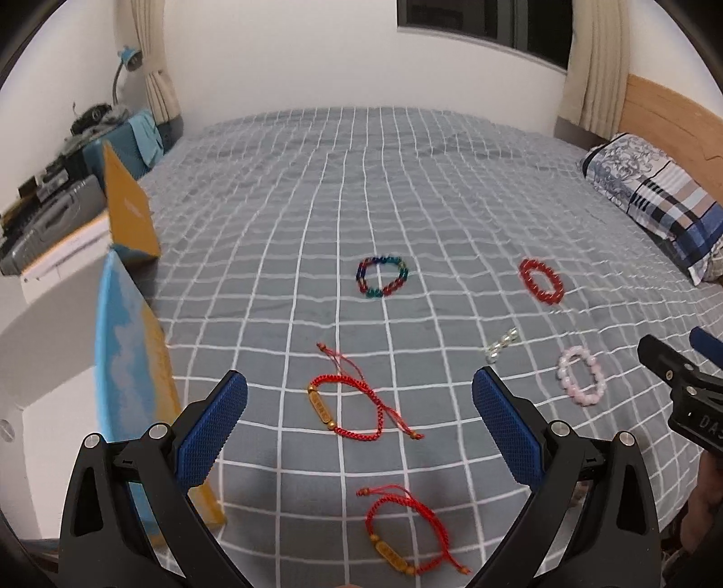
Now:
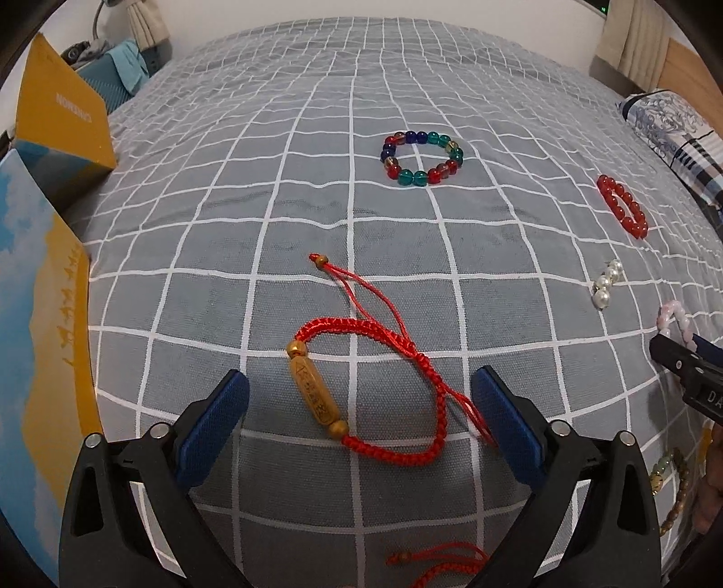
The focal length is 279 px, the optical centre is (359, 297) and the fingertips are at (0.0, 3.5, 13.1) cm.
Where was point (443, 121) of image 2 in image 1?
[402, 238]
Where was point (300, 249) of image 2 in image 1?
[311, 340]
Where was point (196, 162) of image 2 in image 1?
[235, 272]
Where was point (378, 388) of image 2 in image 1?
[351, 406]
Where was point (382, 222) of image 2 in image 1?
[354, 325]
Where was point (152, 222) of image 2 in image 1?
[214, 315]
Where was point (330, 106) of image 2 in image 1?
[324, 227]
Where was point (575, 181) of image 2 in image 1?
[495, 273]
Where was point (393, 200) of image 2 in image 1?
[361, 310]
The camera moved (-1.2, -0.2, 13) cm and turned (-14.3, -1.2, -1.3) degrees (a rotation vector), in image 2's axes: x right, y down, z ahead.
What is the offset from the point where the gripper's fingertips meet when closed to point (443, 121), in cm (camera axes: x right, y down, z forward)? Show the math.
In image 1: (402, 238)
Lens distortion: too large to triangulate
Estimated depth ≈ 22.9 cm
Right of the camera ≈ 8.4 cm
Down from the camera ≈ -17.6 cm
From the fingertips = (right, down, depth) - fingertips = (8.4, -17.6, 22.9) - (0.0, 3.5, 13.1) = (8.4, -21.1, 9.8) cm
Between the fingers? no
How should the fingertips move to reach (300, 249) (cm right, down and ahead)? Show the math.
In image 1: (311, 340)
Lens distortion: too large to triangulate
Estimated depth ≈ 13.7 cm
Right of the camera = (x - centre x) × depth / focal length = (300 - 359) × 13.7 / 279 = -2.9 cm
Down from the camera = (y - centre y) × depth / focal length = (249 - 297) × 13.7 / 279 = -2.4 cm
From the fingertips = (right, down, depth) - fingertips = (-2.9, -2.4, 13.7) - (0.0, 3.5, 13.1) = (-2.9, -5.9, 0.6) cm
Between the fingers? no
